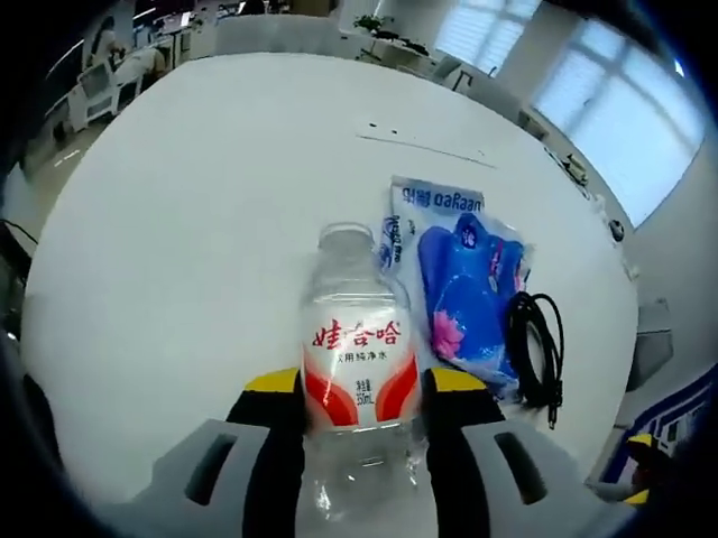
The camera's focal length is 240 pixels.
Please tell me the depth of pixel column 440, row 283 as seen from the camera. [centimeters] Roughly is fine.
16 centimeters
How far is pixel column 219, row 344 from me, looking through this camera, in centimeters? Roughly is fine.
12 centimeters
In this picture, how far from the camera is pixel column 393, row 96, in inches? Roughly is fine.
16 inches
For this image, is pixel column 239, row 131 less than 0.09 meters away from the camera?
No
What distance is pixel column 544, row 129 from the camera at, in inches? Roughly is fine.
61 inches
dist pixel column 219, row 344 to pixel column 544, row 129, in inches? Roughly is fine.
109 inches
